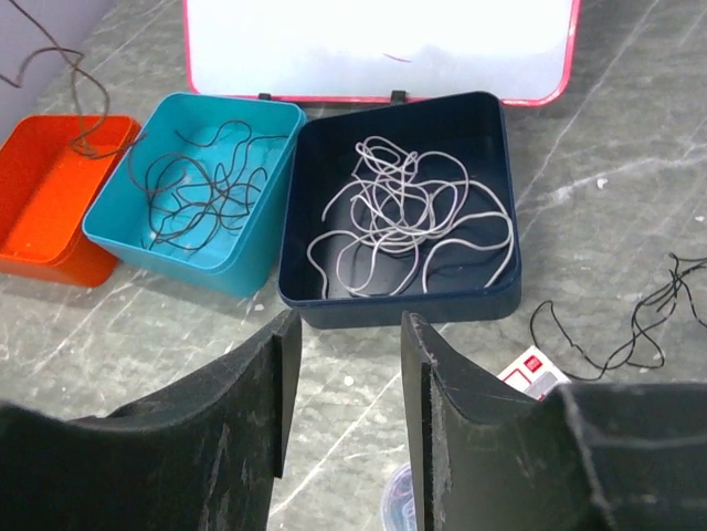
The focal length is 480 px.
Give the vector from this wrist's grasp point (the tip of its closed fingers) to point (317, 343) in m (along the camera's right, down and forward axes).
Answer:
(-0.029, 0.048, 0.258)

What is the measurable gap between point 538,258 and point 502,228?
38 mm

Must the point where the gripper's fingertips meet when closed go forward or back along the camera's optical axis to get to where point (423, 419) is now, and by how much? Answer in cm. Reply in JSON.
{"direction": "back", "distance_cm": 5.8}

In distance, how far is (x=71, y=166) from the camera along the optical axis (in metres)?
0.612

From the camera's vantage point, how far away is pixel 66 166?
615mm

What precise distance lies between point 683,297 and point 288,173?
0.335 m

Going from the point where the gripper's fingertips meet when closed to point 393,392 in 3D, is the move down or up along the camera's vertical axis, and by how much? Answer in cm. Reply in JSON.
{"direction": "down", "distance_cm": 8.0}

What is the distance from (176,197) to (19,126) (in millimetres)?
232

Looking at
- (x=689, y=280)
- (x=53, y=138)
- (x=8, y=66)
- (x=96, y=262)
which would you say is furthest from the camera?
(x=8, y=66)

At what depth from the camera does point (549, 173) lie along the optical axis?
41.3cm

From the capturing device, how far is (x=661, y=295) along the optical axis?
0.342 metres

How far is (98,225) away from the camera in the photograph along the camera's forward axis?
19.08 inches

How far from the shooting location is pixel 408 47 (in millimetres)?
438

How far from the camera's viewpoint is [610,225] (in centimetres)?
37.7

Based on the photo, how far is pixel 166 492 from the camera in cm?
5.6

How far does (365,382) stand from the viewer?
0.380 metres

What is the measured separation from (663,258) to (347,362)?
0.257 metres

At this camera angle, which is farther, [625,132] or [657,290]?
[625,132]

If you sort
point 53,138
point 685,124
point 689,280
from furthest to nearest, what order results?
point 53,138 > point 685,124 > point 689,280

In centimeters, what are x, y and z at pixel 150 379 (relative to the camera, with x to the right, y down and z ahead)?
(-18.4, 10.4, 43.9)

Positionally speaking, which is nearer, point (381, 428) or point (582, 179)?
point (381, 428)

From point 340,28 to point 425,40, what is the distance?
0.291 ft

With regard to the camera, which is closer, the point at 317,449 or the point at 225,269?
the point at 317,449

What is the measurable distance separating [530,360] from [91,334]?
1.361ft

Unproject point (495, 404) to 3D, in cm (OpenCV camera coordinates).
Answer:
(2.2, 2.2, 7.4)

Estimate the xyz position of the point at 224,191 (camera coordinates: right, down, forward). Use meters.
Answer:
(-0.135, -0.077, 0.509)

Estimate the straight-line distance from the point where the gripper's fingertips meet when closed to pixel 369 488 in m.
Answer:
0.242
